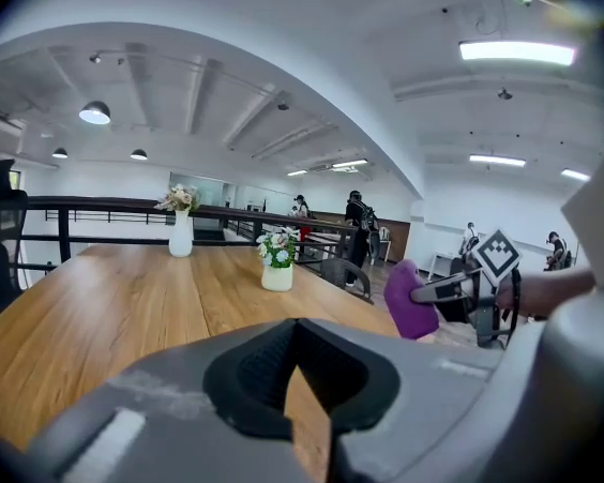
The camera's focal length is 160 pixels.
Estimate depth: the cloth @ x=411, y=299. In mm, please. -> About 260 mm
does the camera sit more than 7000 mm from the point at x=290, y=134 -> No
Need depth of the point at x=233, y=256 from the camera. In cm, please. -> About 74.9 cm
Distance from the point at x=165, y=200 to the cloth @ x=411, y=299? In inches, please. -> About 32.3 in
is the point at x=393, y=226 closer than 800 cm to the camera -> Yes
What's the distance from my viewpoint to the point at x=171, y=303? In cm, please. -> About 30.7 cm
